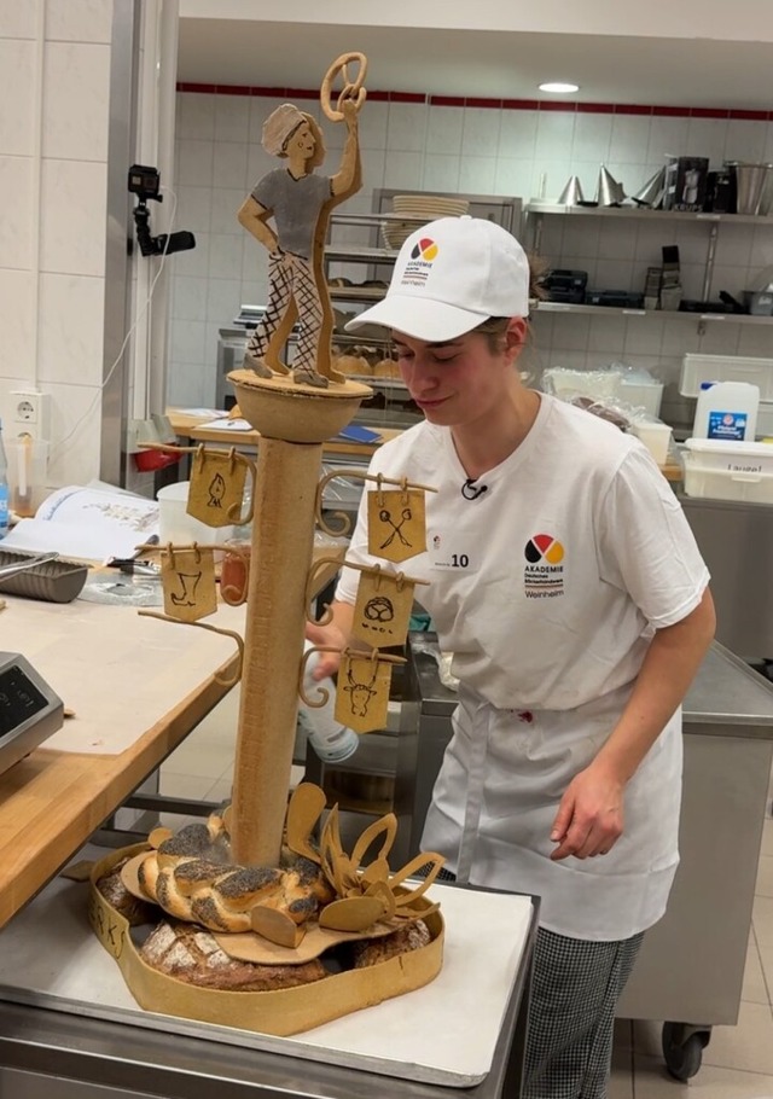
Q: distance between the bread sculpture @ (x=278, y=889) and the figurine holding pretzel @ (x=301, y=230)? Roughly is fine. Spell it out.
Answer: Seventy centimetres.
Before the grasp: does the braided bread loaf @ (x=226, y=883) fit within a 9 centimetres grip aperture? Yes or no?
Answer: No.
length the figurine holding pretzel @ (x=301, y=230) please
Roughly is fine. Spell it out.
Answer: Thirty-three centimetres.
